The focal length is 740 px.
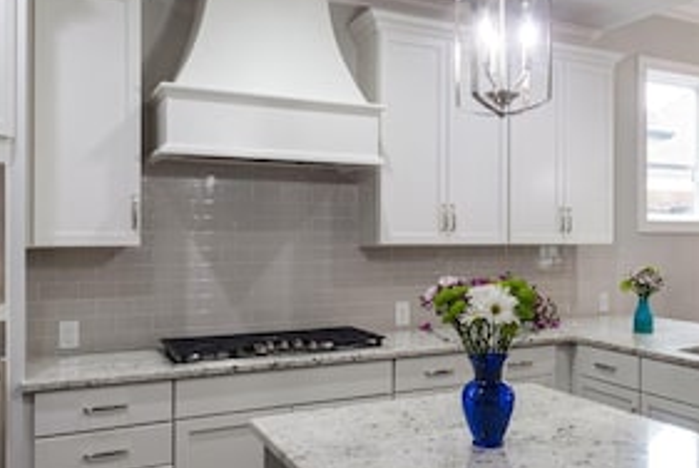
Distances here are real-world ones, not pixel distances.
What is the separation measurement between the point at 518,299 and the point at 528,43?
25.7 inches

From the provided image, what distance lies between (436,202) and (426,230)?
0.15 metres

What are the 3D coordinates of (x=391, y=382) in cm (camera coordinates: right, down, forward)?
(21, 66, 333)

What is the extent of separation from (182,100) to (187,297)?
0.94 meters

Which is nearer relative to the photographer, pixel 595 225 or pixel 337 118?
pixel 337 118

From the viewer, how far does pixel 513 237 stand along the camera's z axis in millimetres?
3908

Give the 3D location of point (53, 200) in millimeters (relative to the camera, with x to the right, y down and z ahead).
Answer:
(-1117, -135, 3102)

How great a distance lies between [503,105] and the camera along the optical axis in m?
1.86

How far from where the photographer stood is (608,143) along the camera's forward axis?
4134 mm

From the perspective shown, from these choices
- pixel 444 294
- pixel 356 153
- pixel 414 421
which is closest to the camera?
pixel 444 294

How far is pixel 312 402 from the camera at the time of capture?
3179 mm

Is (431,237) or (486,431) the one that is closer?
(486,431)

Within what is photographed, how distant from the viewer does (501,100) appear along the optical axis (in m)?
1.84

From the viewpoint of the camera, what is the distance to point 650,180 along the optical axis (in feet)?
15.2

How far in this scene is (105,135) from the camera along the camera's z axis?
3.18 meters

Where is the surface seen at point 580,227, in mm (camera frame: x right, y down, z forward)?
(1338, -36, 4066)

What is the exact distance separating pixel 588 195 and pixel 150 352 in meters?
2.43

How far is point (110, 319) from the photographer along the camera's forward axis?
3461 millimetres

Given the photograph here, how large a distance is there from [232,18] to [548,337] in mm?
2143

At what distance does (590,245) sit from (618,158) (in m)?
0.65

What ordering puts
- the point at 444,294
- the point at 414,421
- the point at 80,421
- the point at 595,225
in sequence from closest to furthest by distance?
the point at 444,294 < the point at 414,421 < the point at 80,421 < the point at 595,225

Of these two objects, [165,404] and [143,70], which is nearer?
[165,404]

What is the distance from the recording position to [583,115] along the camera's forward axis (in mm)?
4054
